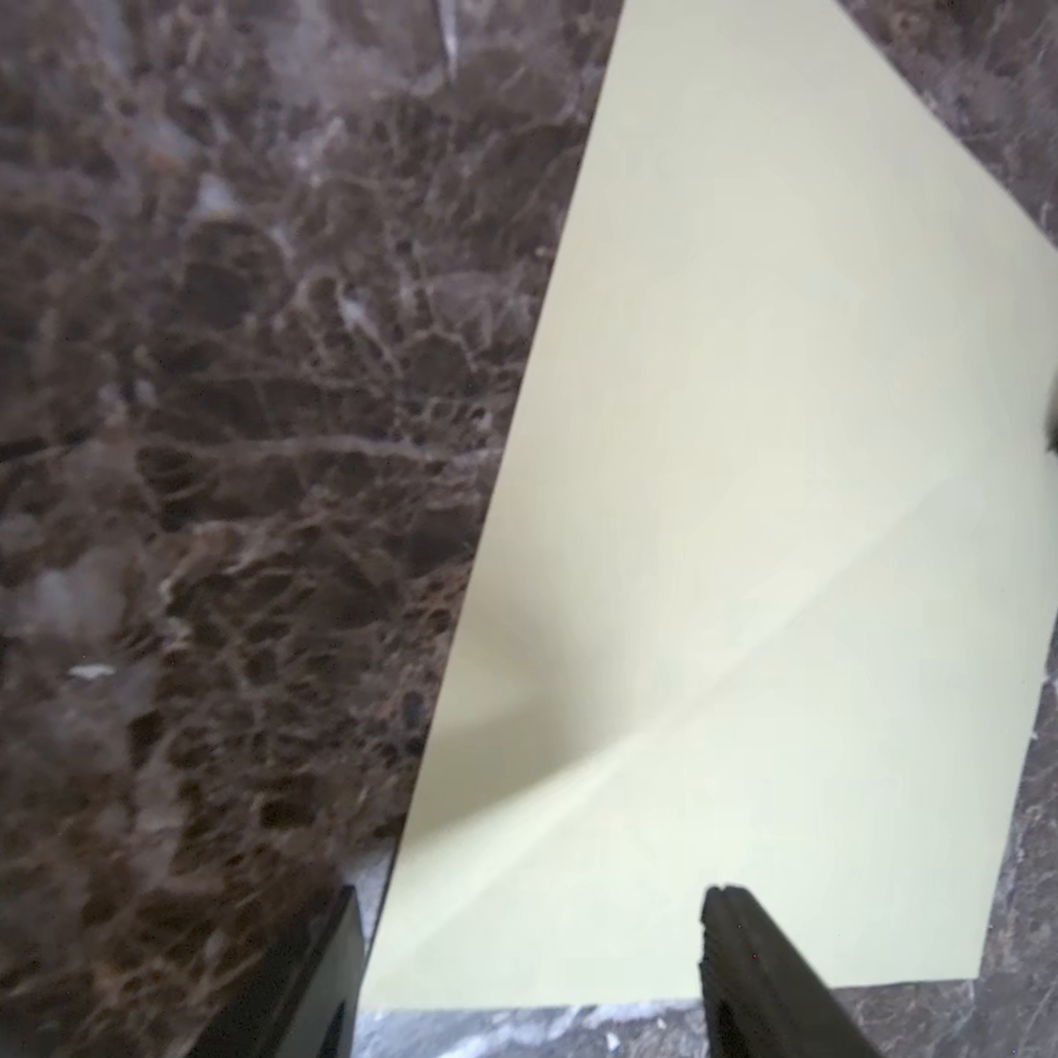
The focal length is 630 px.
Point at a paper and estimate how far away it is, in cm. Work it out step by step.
Location: (750, 660)
Edge pixels: (664, 998), (905, 86)
Size in pixels = √((905 - 664)² + (998 - 86)²) = 943 px
Real size ≈ 19.9 cm
Distance from the camera = focal length × real size / size in pixels = 630 × 19.9 / 943 = 13.3 cm
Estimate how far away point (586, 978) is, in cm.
12.2
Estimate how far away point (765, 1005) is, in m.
0.072
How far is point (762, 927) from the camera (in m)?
0.083
